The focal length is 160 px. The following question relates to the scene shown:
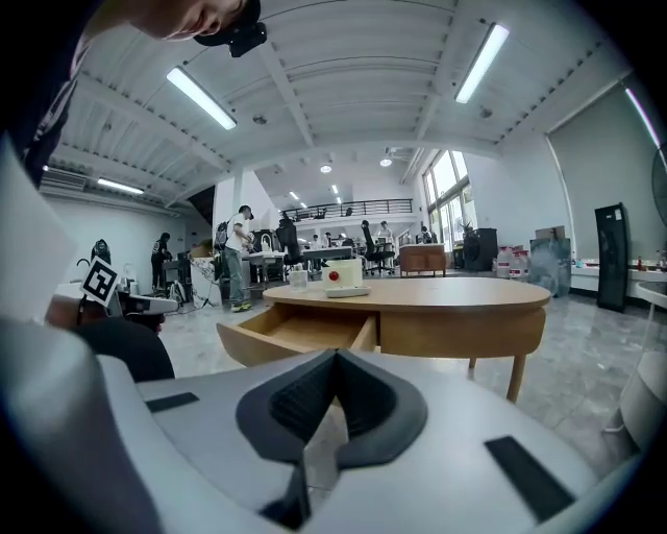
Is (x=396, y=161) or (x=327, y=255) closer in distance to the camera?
(x=327, y=255)

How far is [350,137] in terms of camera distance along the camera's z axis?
2.32 metres

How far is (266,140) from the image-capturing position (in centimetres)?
227.4

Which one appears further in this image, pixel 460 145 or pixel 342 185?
pixel 342 185

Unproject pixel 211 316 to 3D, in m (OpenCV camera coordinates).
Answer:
(-1.607, 0.615, 1.673)

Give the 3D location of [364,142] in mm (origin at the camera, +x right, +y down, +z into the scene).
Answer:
(497, -2214, 2303)

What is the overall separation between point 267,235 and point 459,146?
154.28 inches

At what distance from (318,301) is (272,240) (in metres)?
2.70

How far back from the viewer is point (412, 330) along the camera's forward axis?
316 mm

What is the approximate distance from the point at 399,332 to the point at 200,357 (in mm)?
1241

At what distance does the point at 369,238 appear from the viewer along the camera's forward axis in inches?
124.85

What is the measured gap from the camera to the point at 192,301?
8.101ft

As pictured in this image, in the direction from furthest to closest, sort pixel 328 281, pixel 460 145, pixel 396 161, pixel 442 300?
1. pixel 396 161
2. pixel 460 145
3. pixel 328 281
4. pixel 442 300

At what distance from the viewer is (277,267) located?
9.092ft

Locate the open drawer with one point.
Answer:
[294, 337]

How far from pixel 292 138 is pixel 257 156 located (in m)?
0.80

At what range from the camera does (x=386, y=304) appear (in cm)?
32.3

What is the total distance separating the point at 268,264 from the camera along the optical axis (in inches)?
95.31
